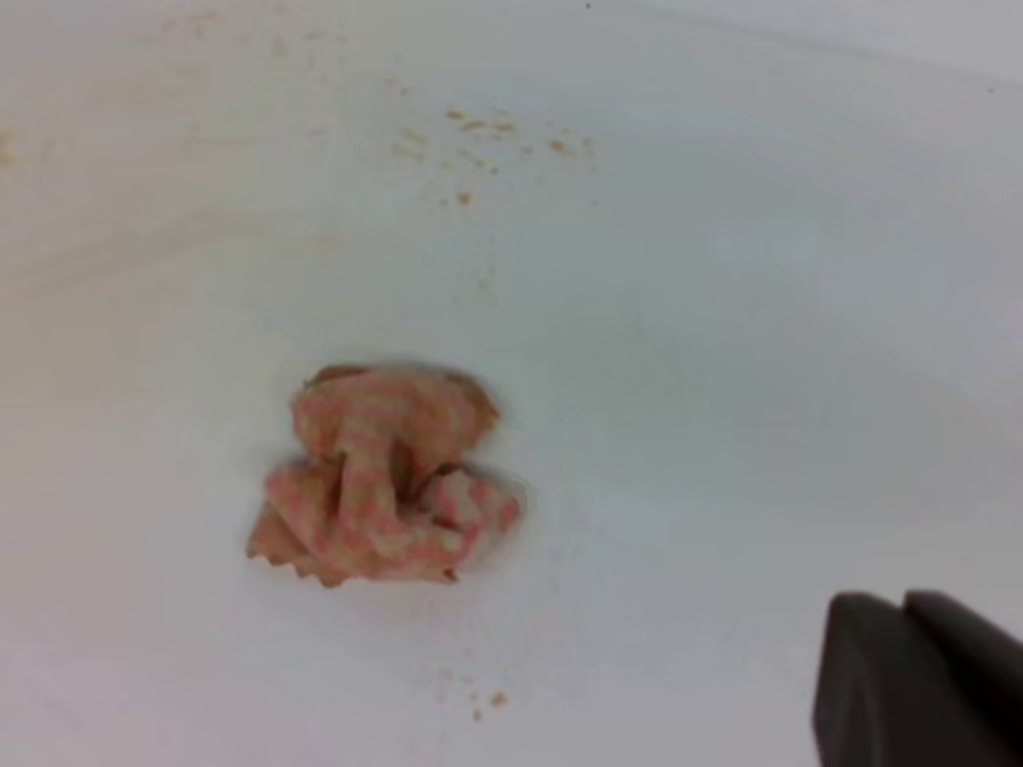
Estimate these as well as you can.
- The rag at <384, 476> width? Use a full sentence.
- The real width of the rag at <384, 476> is roughly 8.5 cm.
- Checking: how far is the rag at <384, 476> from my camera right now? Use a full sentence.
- Relative to the camera, the rag at <384, 476> sits at a depth of 35.0 cm.
